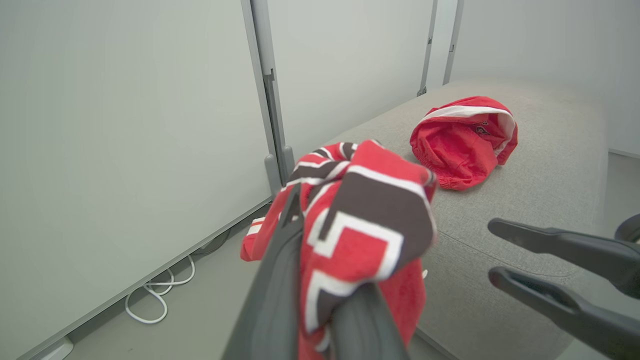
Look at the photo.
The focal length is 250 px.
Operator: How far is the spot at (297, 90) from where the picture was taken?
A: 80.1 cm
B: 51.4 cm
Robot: A: 80.1 cm
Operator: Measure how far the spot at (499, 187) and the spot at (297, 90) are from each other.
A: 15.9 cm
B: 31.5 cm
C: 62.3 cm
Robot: C: 62.3 cm
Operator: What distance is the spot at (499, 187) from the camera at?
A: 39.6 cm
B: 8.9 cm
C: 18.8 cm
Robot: A: 39.6 cm
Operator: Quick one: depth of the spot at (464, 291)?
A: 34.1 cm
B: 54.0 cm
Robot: A: 34.1 cm
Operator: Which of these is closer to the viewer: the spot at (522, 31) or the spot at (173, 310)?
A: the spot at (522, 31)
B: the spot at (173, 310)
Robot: B: the spot at (173, 310)
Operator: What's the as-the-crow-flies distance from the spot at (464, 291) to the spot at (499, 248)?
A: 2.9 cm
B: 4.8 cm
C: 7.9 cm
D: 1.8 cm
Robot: C: 7.9 cm
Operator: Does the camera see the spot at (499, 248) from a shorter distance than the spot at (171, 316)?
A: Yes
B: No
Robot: A: Yes
